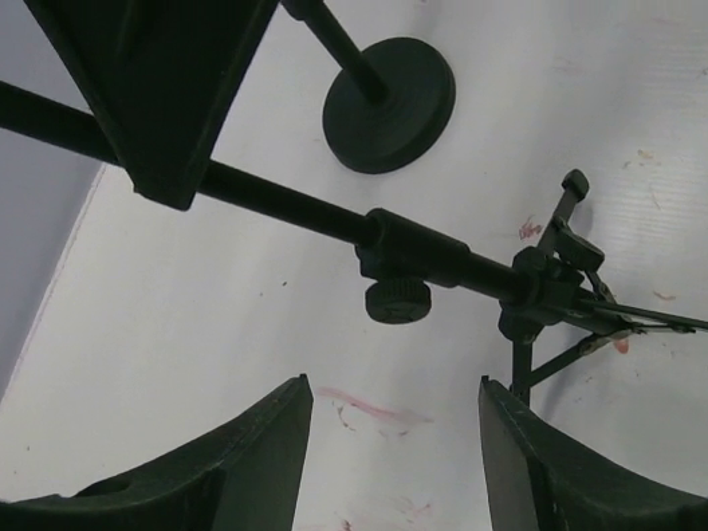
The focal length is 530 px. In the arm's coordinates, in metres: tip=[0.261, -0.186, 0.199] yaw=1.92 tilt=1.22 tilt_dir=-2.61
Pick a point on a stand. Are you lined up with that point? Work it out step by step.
Stand: pixel (390, 99)
Going straight down, the gripper lands at: (543, 443)
Gap right in the image ≈ -0.087 m
Gap up in the image ≈ 0.252 m
Image right, in the arm's axes = (cos(yaw), sin(yaw)) = (cos(1.92), sin(1.92)) = (-0.342, 0.940)
Image up, in the arm's axes = (-sin(yaw), cos(yaw)) = (-0.940, -0.342)
Move = gap right × image right + gap up × image up = -0.087 × (-0.342, 0.940) + 0.252 × (-0.940, -0.342) = (-0.207, -0.168) m
Target = tip + move = (0.261, -0.186) + (-0.207, -0.168) = (0.054, -0.354) m
Length of the move = √((-0.207)² + (-0.168)²) = 0.267 m
Lined up (within 0.02 m)? 0.267 ≥ 0.02, so no
